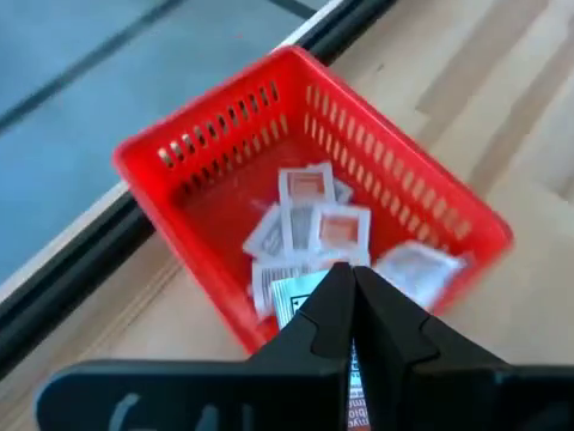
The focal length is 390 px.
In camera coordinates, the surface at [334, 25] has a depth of 0.289 meters.
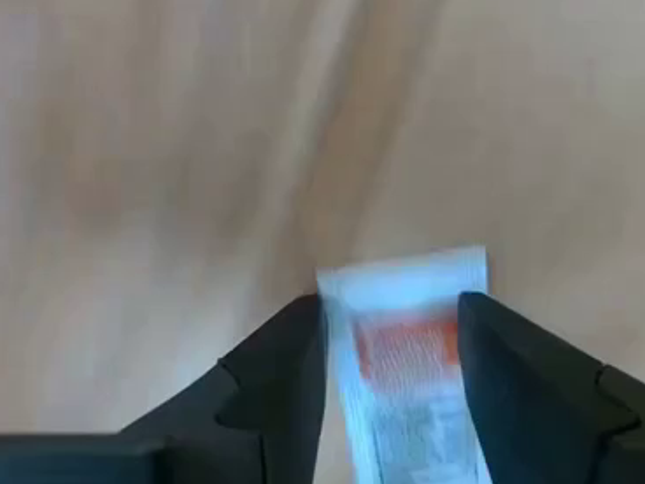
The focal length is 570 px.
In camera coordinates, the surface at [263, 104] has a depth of 0.090 meters.
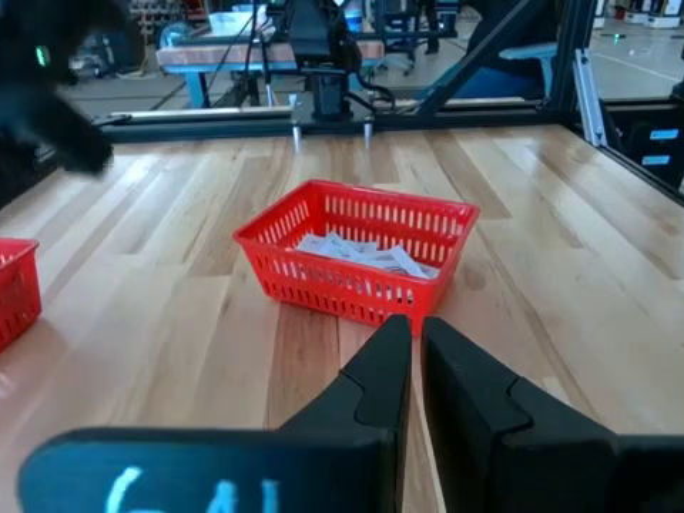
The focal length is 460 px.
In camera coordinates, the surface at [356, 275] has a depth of 0.293 meters.
